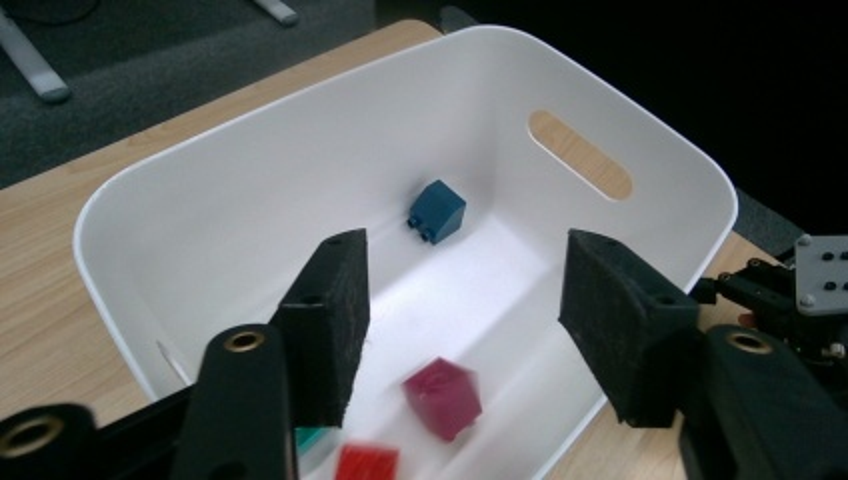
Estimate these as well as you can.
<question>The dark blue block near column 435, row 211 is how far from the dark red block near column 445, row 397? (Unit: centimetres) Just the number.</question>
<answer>13.6</answer>
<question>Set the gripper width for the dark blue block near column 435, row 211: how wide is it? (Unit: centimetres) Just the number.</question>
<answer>4.0</answer>
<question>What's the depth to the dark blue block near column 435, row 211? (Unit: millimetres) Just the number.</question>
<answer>329</answer>
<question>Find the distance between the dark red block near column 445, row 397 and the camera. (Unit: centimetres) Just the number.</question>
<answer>25.6</answer>
